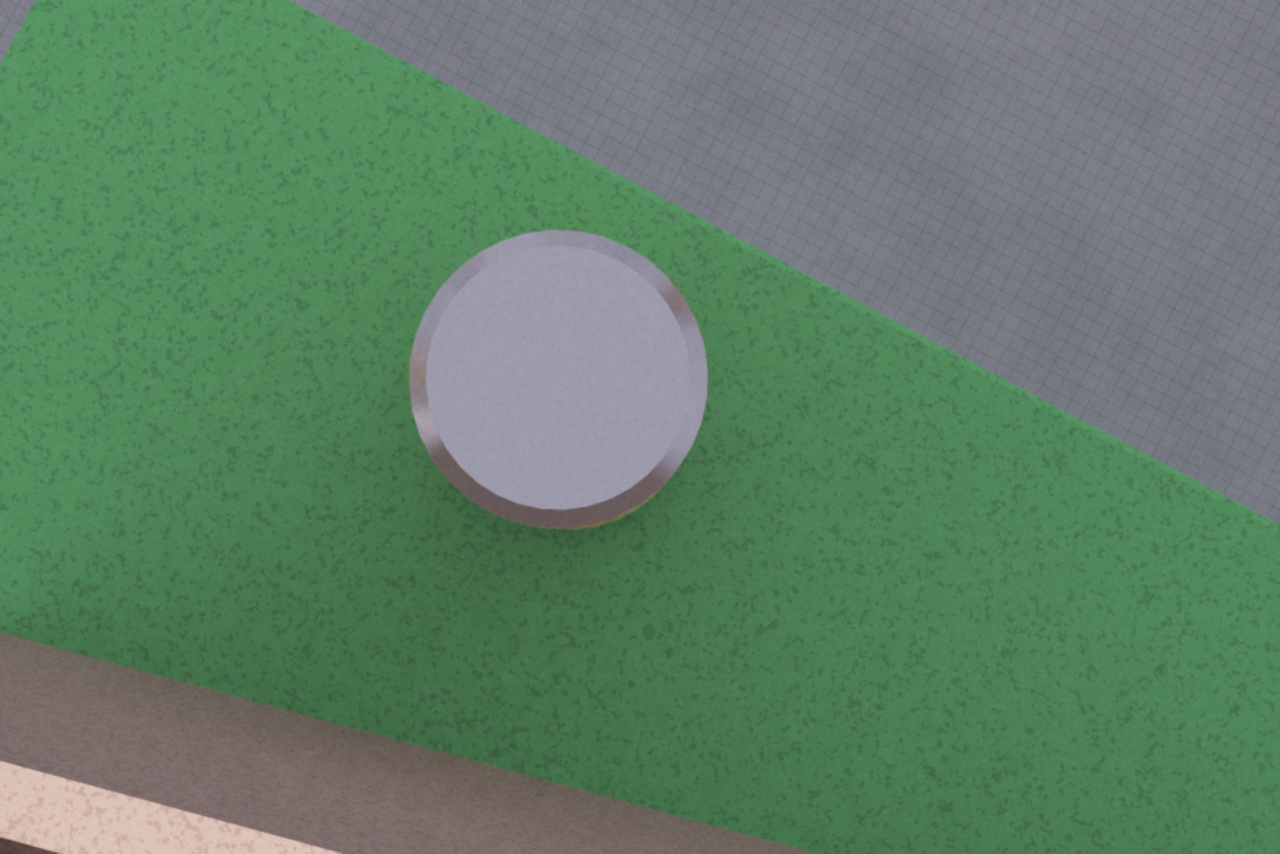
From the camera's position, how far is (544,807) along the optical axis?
610 millimetres

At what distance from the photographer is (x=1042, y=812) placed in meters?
0.675

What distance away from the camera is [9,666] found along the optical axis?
603 millimetres

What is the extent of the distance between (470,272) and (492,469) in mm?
44

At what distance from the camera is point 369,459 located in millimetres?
677

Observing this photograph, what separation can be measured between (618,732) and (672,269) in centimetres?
12.4

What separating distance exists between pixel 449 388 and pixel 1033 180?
82.6 cm

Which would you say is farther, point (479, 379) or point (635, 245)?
point (635, 245)

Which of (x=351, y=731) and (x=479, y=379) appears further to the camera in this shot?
(x=351, y=731)

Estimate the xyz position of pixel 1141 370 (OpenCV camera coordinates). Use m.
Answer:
(0.263, -0.030, 1.331)

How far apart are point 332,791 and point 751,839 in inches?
6.42

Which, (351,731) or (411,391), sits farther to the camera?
(351,731)

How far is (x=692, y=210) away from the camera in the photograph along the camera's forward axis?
133.3 centimetres

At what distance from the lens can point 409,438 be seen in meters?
0.677

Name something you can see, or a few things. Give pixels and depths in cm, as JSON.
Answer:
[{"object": "can", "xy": [558, 379], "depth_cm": 55.6}]

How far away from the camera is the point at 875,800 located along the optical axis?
0.674 m

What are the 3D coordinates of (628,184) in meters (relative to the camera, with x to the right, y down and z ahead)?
(-0.003, -0.065, 0.682)

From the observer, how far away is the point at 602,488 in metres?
0.555
